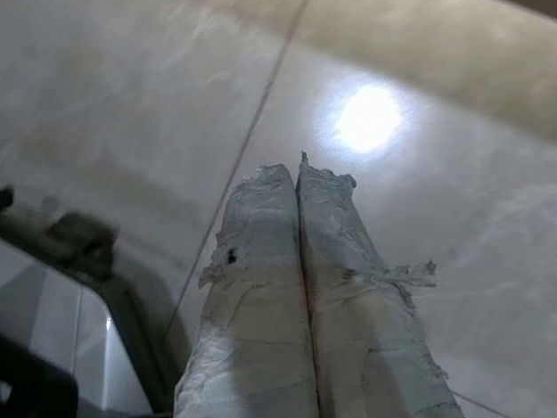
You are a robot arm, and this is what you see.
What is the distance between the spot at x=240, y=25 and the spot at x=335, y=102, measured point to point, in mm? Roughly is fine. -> They're about 159 millimetres apart.
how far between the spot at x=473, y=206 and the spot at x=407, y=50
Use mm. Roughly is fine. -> Approximately 209 millimetres.
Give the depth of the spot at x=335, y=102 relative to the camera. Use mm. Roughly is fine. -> Roughly 732 millimetres.
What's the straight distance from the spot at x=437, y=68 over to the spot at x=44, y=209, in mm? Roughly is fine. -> About 560 millimetres apart.
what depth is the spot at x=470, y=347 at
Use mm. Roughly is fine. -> About 732 millimetres.
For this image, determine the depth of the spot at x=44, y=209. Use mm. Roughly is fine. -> I'd say 793 millimetres.
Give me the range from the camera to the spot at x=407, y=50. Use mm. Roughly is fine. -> I'd say 718 millimetres.
